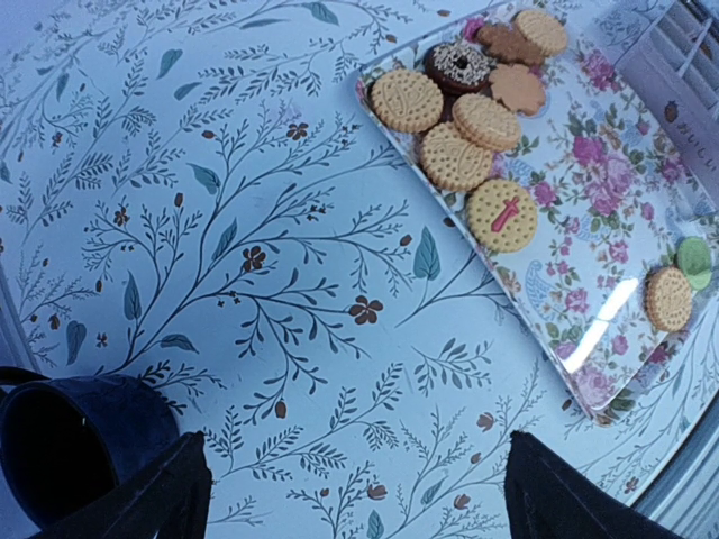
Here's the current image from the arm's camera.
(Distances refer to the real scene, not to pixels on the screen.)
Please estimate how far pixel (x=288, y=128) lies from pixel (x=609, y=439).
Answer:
About 12.5 inches.
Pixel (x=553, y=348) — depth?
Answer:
About 8.8 inches.
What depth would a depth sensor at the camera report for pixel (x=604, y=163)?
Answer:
About 9.5 inches.
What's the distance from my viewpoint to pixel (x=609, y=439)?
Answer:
About 8.5 inches.
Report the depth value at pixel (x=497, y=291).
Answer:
About 9.1 inches.
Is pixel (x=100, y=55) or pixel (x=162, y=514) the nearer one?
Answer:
Pixel (x=162, y=514).
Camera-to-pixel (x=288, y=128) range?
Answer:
About 9.7 inches.
